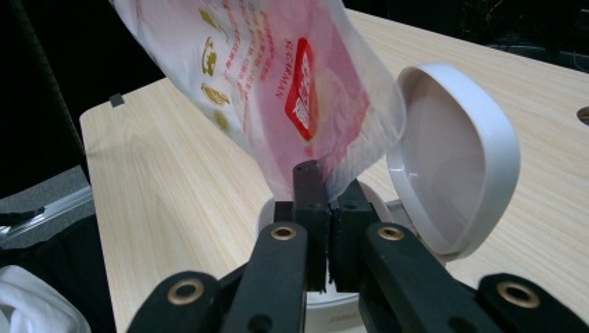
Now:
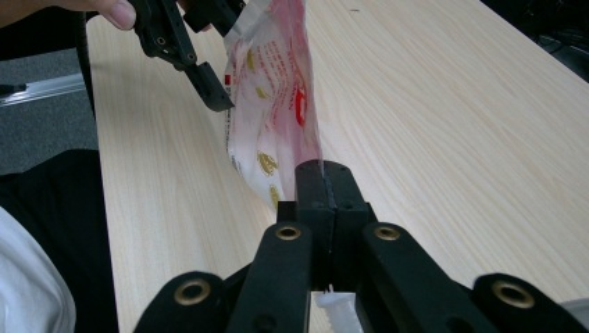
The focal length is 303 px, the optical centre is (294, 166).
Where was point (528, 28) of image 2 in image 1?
[470, 42]
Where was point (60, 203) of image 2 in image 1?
[68, 257]
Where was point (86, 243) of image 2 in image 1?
[93, 285]
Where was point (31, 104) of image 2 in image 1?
[49, 223]
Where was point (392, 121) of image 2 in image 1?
hidden
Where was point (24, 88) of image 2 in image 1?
[42, 210]
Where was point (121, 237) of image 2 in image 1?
[114, 250]
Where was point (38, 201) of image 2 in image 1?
[49, 259]
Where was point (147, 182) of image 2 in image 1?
[133, 206]
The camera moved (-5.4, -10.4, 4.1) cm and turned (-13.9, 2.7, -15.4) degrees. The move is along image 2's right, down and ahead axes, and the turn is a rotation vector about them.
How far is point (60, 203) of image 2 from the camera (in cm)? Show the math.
Same point in image 1: (68, 257)
Lens distortion: small
With the camera's turn undone = (68, 257) rotated by (13.9, -2.7, 15.4) degrees = (43, 118)
Disparity in y = 118 - 203 = -85 px
Pixels from centre = 118 - 166 = -48 px
Depth = (focal length × move down - pixels from centre × move ahead) / disparity = (303 × (-10.4) - (-48) × 4.1) / (-85) = (-3151.2 - (-196.8)) / (-85) = -2954.4 / (-85) = 34.8 cm
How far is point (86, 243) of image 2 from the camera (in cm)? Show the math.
Same point in image 1: (93, 285)
Lens distortion: small
With the camera's turn undone = (93, 285) rotated by (13.9, -2.7, 15.4) degrees = (66, 152)
Disparity in y = 152 - 243 = -91 px
Pixels from centre = 152 - 166 = -14 px
Depth = (focal length × move down - pixels from centre × move ahead) / disparity = (303 × (-10.4) - (-14) × 4.1) / (-91) = (-3151.2 - (-57.4)) / (-91) = -3093.8 / (-91) = 34.0 cm
